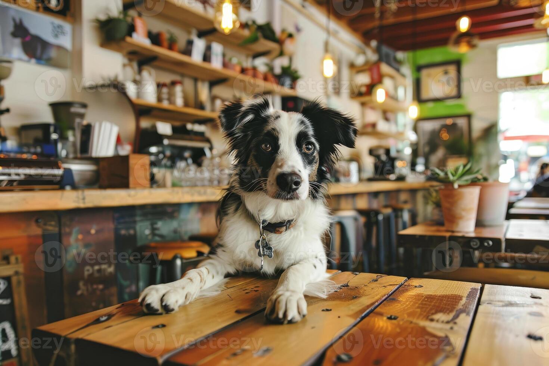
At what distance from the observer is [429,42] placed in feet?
26.6

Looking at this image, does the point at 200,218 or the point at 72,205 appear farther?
the point at 200,218

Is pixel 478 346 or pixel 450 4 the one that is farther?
pixel 450 4

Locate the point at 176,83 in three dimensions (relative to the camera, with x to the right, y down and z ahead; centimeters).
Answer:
(-92, -93, 341)

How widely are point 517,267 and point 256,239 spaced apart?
334cm

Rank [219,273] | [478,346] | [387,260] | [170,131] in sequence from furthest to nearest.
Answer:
[387,260]
[170,131]
[219,273]
[478,346]

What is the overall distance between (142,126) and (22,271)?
82.9 inches

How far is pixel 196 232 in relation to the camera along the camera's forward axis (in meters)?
2.50

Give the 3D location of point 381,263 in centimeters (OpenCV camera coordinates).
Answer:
(104, 78, 352)

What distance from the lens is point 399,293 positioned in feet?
3.30

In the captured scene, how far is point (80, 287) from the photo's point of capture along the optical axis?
1.80 meters

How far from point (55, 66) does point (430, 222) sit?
9.64 ft

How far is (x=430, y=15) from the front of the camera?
6.45m

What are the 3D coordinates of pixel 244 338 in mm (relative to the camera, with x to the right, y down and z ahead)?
(-60, 311, 726)

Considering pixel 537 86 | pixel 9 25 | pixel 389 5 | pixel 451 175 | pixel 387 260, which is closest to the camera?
pixel 451 175

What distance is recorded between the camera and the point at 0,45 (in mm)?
2449

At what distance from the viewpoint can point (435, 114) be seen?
862 cm

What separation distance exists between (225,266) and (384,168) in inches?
188

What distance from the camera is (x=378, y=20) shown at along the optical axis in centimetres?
664

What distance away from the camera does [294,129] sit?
1462 millimetres

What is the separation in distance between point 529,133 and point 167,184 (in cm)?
879

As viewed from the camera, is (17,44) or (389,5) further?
(389,5)

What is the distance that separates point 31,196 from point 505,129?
915 centimetres
